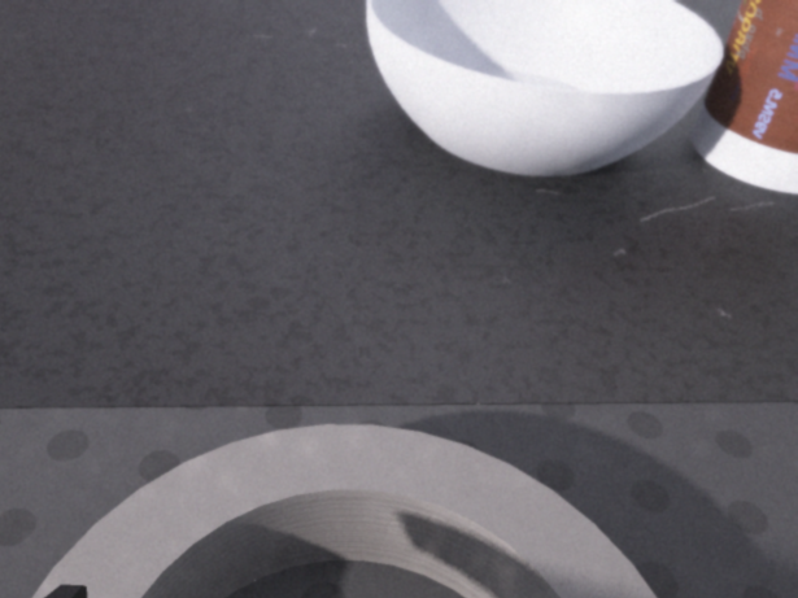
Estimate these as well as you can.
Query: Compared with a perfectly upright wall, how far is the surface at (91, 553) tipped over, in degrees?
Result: 90
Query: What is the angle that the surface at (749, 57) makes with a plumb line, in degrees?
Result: 0
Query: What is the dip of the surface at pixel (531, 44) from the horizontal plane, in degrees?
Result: 52
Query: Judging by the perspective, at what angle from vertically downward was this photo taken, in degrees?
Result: 50
